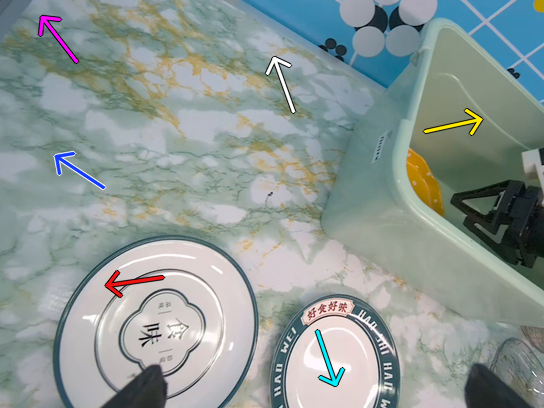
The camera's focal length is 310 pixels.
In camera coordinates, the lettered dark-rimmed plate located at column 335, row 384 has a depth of 14.9 in.
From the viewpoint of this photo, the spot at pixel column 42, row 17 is 15.4 in away.
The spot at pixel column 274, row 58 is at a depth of 19.4 in.
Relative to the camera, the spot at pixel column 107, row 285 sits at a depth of 13.1 in.
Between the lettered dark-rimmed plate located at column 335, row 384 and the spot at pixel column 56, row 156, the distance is 15.8 in.
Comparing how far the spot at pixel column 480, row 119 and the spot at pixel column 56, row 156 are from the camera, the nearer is the spot at pixel column 56, row 156.
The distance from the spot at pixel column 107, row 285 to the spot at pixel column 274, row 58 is 14.8 in.
